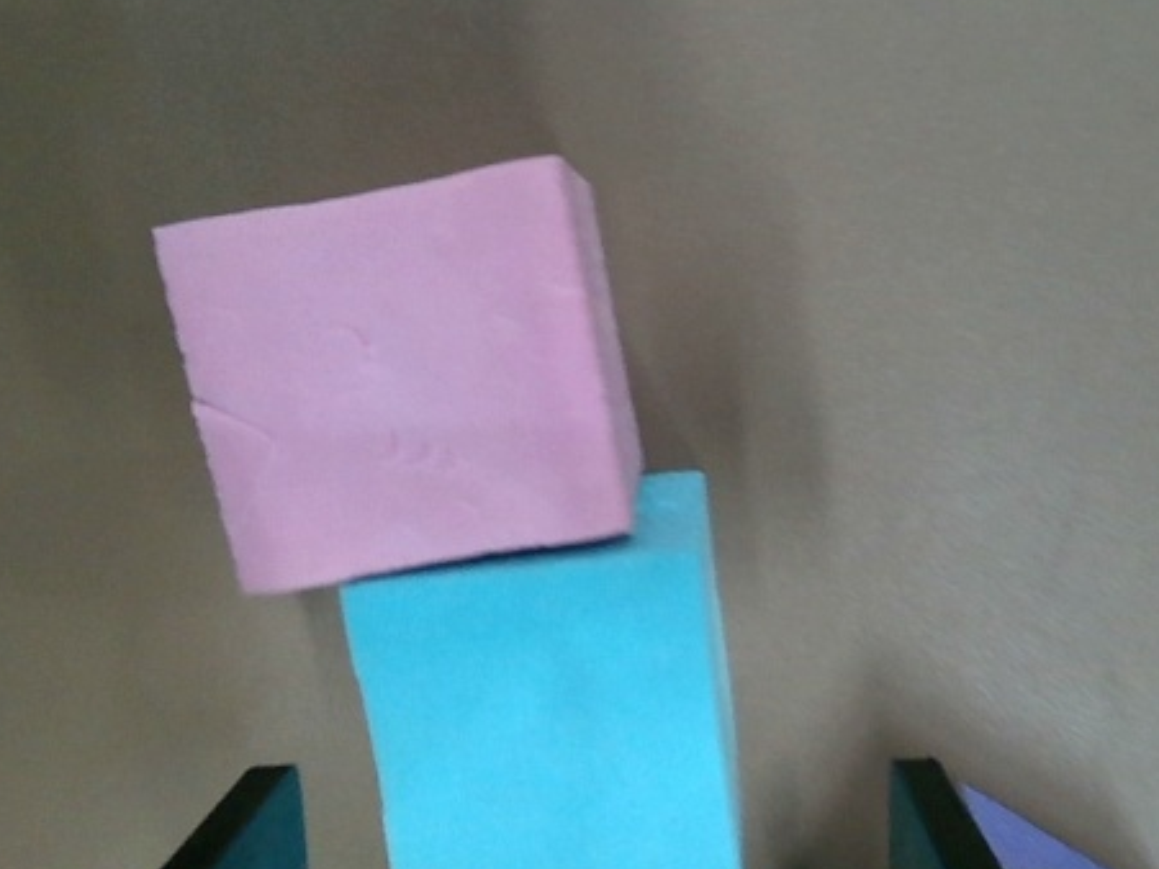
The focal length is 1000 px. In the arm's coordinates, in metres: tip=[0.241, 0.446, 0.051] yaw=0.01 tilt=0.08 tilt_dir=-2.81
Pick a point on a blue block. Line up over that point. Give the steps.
Blue block: at (548, 705)
Spot straight below the gripper: (598, 777)
Gap right in the image ≈ -0.008 m
Gap up in the image ≈ 0.014 m
Image right, in the arm's axes = (cos(yaw), sin(yaw)) = (cos(0.01), sin(0.01)) = (1.000, 0.010)
Image up, in the arm's axes = (-sin(yaw), cos(yaw)) = (-0.010, 1.000)
Move = gap right × image right + gap up × image up = -0.008 × (1.000, 0.010) + 0.014 × (-0.010, 1.000) = (-0.008, 0.014) m
Target = tip + move = (0.241, 0.446) + (-0.008, 0.014) = (0.233, 0.460) m
Length of the move = √((-0.008)² + 0.014²) = 0.016 m
Lined up to begin with (within 0.02 m)? 0.016 < 0.02, so yes
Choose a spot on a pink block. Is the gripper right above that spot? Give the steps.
Pink block: at (404, 404)
Spot straight below the gripper: (598, 777)
Gap right in the image ≈ -0.027 m
Gap up in the image ≈ 0.062 m
Image right, in the arm's axes = (cos(yaw), sin(yaw)) = (cos(0.01), sin(0.01)) = (1.000, 0.010)
Image up, in the arm's axes = (-sin(yaw), cos(yaw)) = (-0.010, 1.000)
Move = gap right × image right + gap up × image up = -0.027 × (1.000, 0.010) + 0.062 × (-0.010, 1.000) = (-0.028, 0.062) m
Target = tip + move = (0.241, 0.446) + (-0.028, 0.062) = (0.213, 0.508) m
Length of the move = √((-0.028)² + 0.062²) = 0.068 m
Lined up (within 0.02 m)? 0.068 ≥ 0.02, so no
